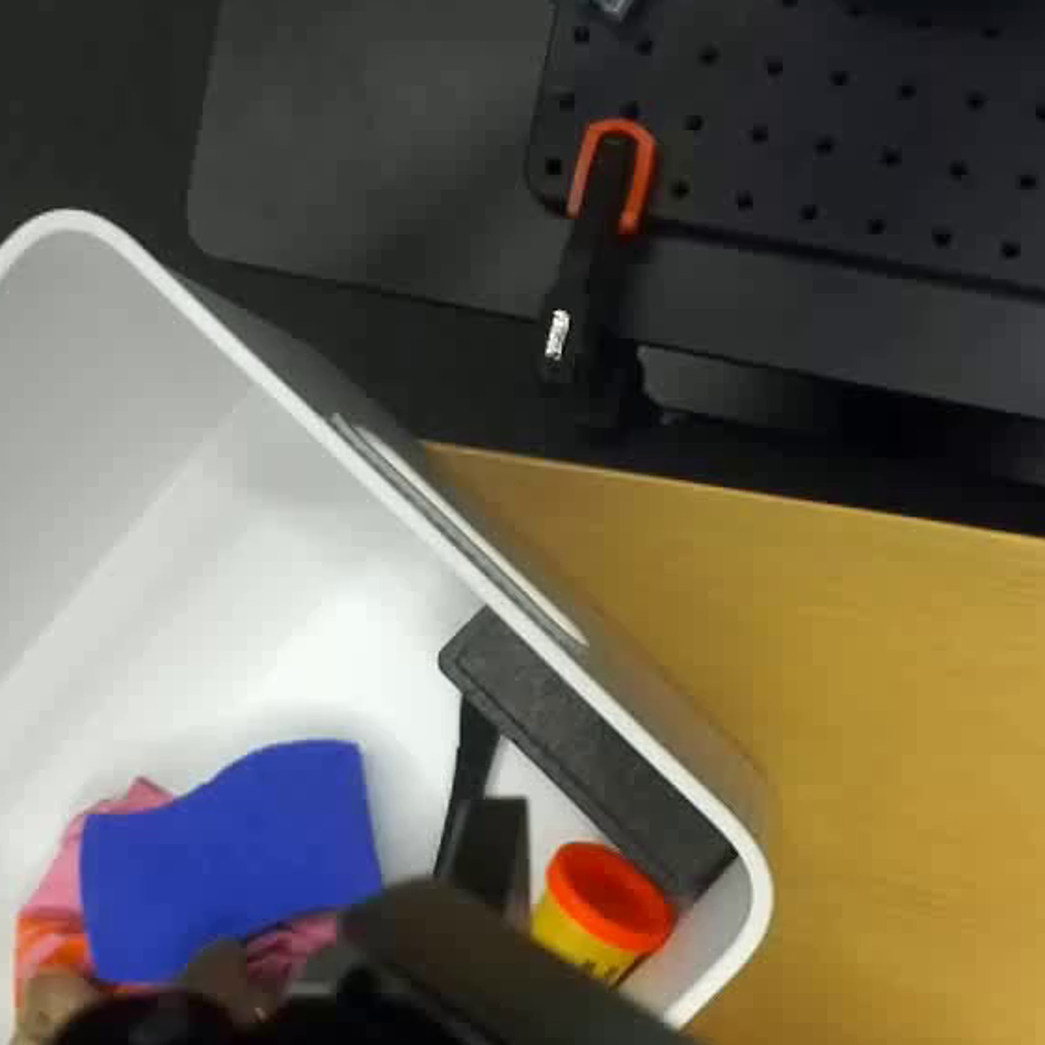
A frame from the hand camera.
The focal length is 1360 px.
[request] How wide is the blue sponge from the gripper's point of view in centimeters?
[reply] 5.9 cm
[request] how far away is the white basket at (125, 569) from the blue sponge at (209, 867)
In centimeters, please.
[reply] 13.1 cm
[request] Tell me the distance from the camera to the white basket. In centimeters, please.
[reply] 55.9 cm
